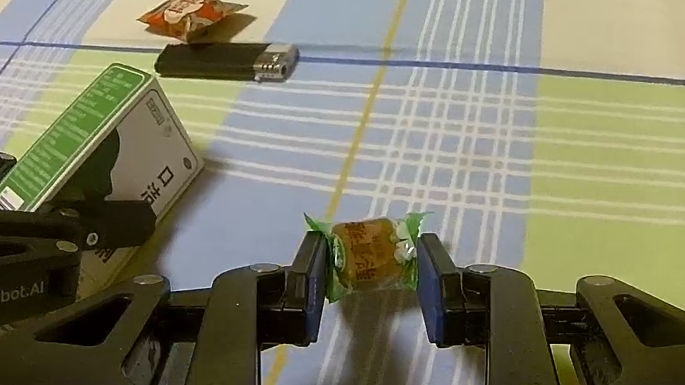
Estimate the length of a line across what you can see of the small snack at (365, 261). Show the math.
Physical size ~ 2.0 cm
Opposite edges: (365, 220), (366, 290)
Apparent size = sqrt((366 - 365)**2 + (290 - 220)**2) = 70 px
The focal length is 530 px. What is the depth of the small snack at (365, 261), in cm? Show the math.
Depth = focal length * physical size / apparent size = 530 * 2.0 / 70 = 15.1 cm
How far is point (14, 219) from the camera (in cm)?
12.6
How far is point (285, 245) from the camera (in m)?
0.200
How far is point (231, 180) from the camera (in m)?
0.226
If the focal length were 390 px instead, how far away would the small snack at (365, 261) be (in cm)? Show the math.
Depth = focal length * physical size / apparent size = 390 * 2.0 / 70 = 11.1 cm
